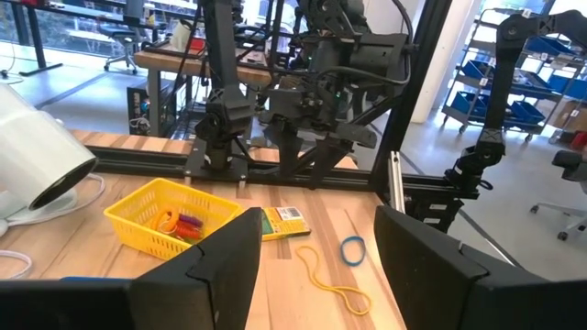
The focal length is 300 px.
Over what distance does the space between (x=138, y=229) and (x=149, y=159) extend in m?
0.27

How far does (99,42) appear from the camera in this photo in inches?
148.54

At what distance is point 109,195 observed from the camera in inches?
20.10

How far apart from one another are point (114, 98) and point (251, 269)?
3.75 meters

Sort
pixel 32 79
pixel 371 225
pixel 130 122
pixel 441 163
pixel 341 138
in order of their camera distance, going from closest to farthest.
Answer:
pixel 341 138
pixel 371 225
pixel 130 122
pixel 441 163
pixel 32 79

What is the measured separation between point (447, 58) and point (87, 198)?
4195 mm

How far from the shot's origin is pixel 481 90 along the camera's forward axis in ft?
12.21

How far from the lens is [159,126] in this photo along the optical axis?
1.94m

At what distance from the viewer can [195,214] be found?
483 millimetres

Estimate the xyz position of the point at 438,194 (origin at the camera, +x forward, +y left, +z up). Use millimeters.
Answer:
(715, -347, -65)

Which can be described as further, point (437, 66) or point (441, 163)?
point (437, 66)

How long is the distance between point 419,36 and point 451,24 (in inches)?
146.71

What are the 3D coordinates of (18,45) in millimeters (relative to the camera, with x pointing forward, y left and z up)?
(3613, 3391, 1502)

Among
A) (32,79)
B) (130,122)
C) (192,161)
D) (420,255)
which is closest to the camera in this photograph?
(420,255)

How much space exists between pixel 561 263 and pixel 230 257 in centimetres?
273.4

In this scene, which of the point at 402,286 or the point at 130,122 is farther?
the point at 130,122

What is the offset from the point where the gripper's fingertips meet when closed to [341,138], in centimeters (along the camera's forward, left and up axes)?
(26.9, -4.9, 5.6)

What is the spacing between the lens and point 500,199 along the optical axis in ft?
8.94

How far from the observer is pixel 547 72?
401.1 centimetres

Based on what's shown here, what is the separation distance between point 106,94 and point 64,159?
11.389 ft

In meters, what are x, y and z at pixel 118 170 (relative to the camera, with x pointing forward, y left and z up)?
(0.575, 0.344, -0.004)

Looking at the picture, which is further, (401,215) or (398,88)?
(398,88)

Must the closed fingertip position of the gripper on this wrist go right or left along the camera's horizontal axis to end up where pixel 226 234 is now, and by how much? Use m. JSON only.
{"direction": "left", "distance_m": 0.029}

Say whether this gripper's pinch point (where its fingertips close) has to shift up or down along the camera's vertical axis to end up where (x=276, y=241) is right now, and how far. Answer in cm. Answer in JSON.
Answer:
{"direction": "down", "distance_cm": 10.1}

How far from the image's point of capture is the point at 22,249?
381 millimetres

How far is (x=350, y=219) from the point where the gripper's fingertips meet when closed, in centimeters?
48.2

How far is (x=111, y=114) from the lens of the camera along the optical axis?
2821 millimetres
